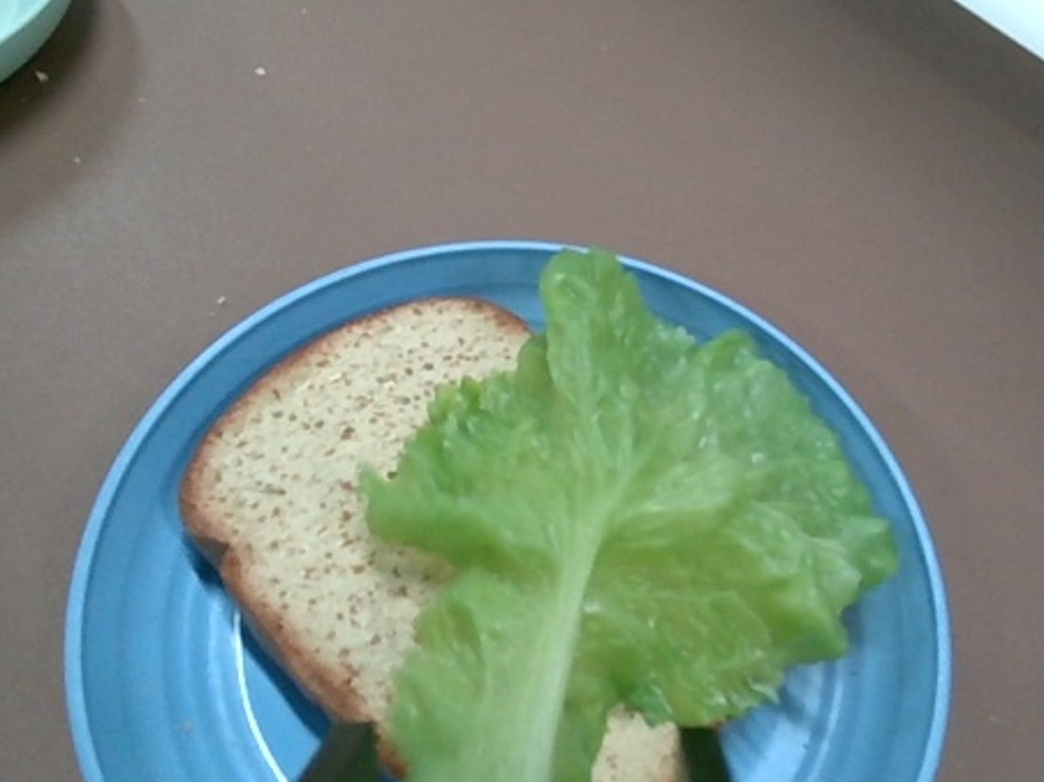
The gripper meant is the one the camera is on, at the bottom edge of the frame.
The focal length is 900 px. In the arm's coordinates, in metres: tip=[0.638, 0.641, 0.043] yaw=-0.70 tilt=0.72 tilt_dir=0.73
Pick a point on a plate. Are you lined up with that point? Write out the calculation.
Plate: at (123, 655)
Going straight down, the gripper lands at: (530, 773)
Error right in the picture: about -0.085 m
Error up in the picture: about 0.028 m
Picture right, in the arm's axes = (cos(yaw), sin(yaw)) = (cos(-0.70), sin(-0.70)) = (0.765, -0.644)
Picture up, in the arm's axes = (-sin(yaw), cos(yaw)) = (0.644, 0.765)
Move = error right * picture right + error up * picture up = -0.085 * (0.765, -0.644) + 0.028 * (0.644, 0.765) = (-0.047, 0.076) m
Target = tip + move = (0.638, 0.641) + (-0.047, 0.076) = (0.591, 0.717) m
Length of the move = sqrt((-0.047)^2 + 0.076^2) = 0.089 m
Lined up (within 0.02 m)? 0.089 >= 0.02, so no
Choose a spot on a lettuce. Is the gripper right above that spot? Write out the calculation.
Lettuce: at (607, 517)
Going straight down, the gripper lands at: (530, 773)
Error right in the picture: about 0.015 m
Error up in the picture: about 0.051 m
Picture right, in the arm's axes = (cos(yaw), sin(yaw)) = (cos(-0.70), sin(-0.70)) = (0.765, -0.644)
Picture up, in the arm's axes = (-sin(yaw), cos(yaw)) = (0.644, 0.765)
Move = error right * picture right + error up * picture up = 0.015 * (0.765, -0.644) + 0.051 * (0.644, 0.765) = (0.044, 0.029) m
Target = tip + move = (0.638, 0.641) + (0.044, 0.029) = (0.682, 0.670) m
Length of the move = sqrt(0.044^2 + 0.029^2) = 0.053 m
Lined up (within 0.02 m)? 0.053 >= 0.02, so no
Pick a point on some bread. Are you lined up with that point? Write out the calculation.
Bread: at (309, 491)
Going straight down, the gripper lands at: (530, 773)
Error right in the picture: about -0.051 m
Error up in the picture: about 0.065 m
Picture right, in the arm's axes = (cos(yaw), sin(yaw)) = (cos(-0.70), sin(-0.70)) = (0.765, -0.644)
Picture up, in the arm's axes = (-sin(yaw), cos(yaw)) = (0.644, 0.765)
Move = error right * picture right + error up * picture up = -0.051 * (0.765, -0.644) + 0.065 * (0.644, 0.765) = (0.003, 0.083) m
Target = tip + move = (0.638, 0.641) + (0.003, 0.083) = (0.641, 0.724) m
Length of the move = sqrt(0.003^2 + 0.083^2) = 0.083 m
Lined up (within 0.02 m)? 0.083 >= 0.02, so no
